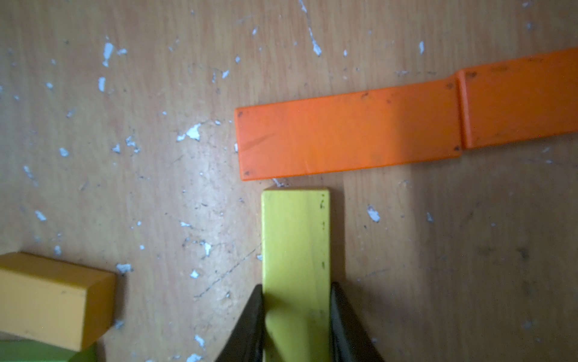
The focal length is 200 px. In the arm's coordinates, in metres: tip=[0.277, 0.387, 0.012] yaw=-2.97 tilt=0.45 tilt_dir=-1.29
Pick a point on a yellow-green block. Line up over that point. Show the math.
Yellow-green block: pixel (295, 234)
Spot straight below the gripper: (293, 295)
Gap right in the picture: about 0.001 m
Gap up in the picture: about 0.029 m
Picture right, in the arm's axes = (cos(yaw), sin(yaw)) = (cos(-2.97), sin(-2.97)) = (-0.985, -0.171)
Picture up, in the arm's axes = (-sin(yaw), cos(yaw)) = (0.171, -0.985)
Move = gap right * picture right + gap up * picture up = 0.001 * (-0.985, -0.171) + 0.029 * (0.171, -0.985) = (0.004, -0.029) m
New position = tip + move = (0.277, 0.387) + (0.004, -0.029) = (0.281, 0.358) m
Length of the move = sqrt(0.004^2 + (-0.029)^2) = 0.029 m
Already lined up (within 0.02 m)? 0.029 >= 0.02, so no
